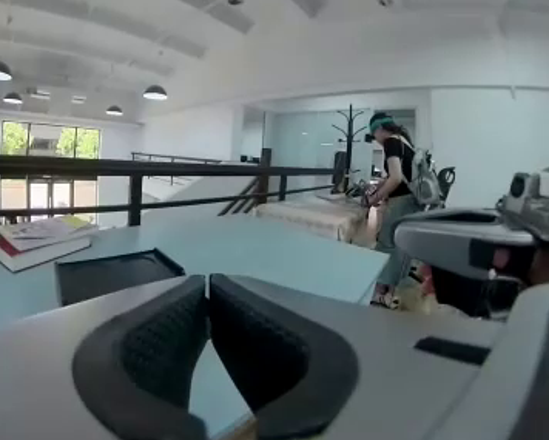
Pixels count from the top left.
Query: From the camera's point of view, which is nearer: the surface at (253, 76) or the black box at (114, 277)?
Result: The black box at (114, 277)
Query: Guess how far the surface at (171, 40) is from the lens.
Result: ~3.62 m
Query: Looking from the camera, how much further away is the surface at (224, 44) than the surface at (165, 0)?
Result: ~1.77 m
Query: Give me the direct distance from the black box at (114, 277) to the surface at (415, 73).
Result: ~4.07 m
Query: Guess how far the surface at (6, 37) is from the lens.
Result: ~1.54 m
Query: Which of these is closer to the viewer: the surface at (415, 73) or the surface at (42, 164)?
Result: The surface at (42, 164)
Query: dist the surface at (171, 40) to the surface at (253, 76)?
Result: ~2.00 m
